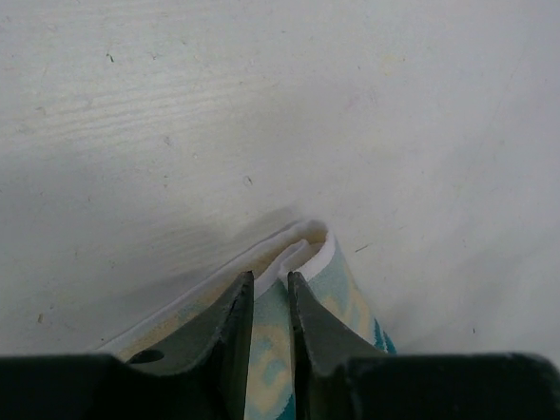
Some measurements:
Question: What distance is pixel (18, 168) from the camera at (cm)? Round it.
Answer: 14 cm

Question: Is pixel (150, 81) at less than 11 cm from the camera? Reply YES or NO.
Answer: NO

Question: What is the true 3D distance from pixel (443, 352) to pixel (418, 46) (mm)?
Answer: 216 mm

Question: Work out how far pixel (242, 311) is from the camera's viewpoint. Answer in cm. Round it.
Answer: 11 cm

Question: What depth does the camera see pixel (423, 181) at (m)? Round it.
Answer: 0.24 m

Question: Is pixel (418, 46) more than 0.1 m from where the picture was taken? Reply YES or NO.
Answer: YES

